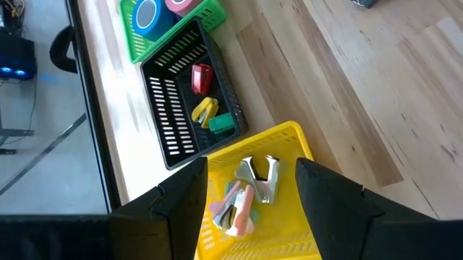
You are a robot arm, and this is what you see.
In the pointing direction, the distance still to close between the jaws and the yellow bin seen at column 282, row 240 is 9.2cm.
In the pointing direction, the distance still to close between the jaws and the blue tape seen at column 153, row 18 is 25.0cm.
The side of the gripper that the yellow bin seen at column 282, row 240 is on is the right.
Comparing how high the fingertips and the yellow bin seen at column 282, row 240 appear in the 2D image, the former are higher.
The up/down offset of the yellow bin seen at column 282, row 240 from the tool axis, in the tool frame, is 13.3cm down.
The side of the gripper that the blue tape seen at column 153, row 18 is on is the left.
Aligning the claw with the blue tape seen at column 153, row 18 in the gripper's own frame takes 11.8cm left and 9.3cm up.
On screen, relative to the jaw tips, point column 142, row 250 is lower.
